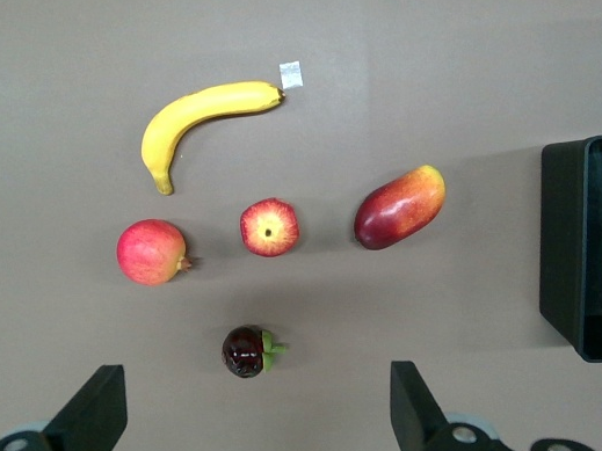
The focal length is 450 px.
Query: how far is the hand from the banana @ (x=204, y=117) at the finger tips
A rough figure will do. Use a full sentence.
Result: The straight-line distance between the gripper tips and the banana @ (x=204, y=117) is 40 cm.
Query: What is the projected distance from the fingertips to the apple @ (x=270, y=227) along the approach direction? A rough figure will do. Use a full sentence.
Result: Only counting the approach direction, the apple @ (x=270, y=227) is forward of the fingertip plane by 33 cm.
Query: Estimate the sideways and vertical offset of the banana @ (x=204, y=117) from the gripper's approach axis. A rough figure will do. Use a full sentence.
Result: Move the gripper 9 cm to the left and 13 cm up.
